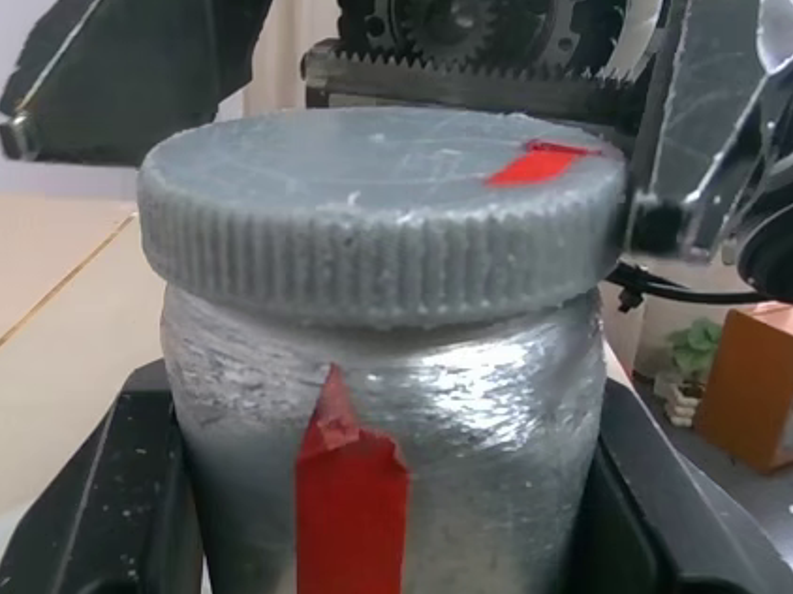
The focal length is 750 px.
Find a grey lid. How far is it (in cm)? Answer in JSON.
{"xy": [354, 215], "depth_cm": 5.5}
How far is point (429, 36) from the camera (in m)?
0.12
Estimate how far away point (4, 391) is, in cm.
39.9
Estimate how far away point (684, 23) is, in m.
0.08
